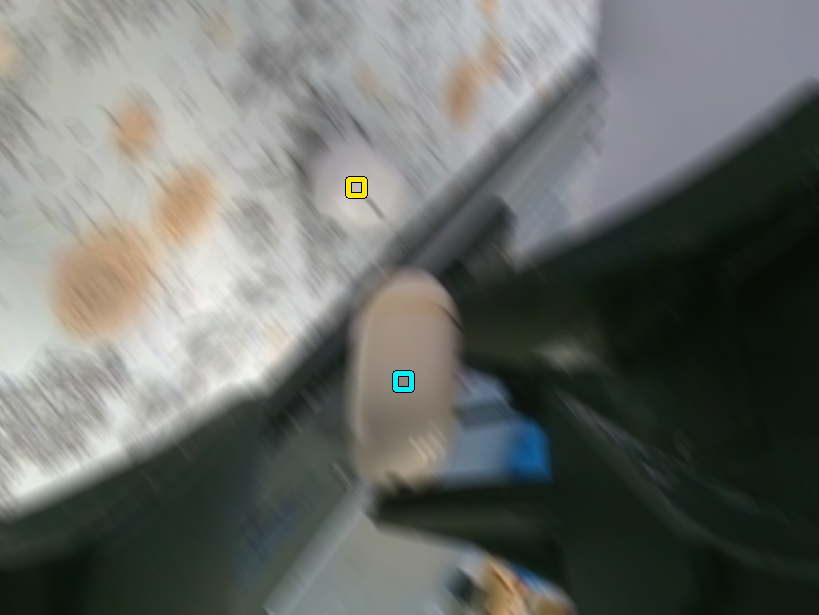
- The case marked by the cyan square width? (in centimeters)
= 2.4
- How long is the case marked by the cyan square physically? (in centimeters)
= 4.7
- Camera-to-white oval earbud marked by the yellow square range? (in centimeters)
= 32.1
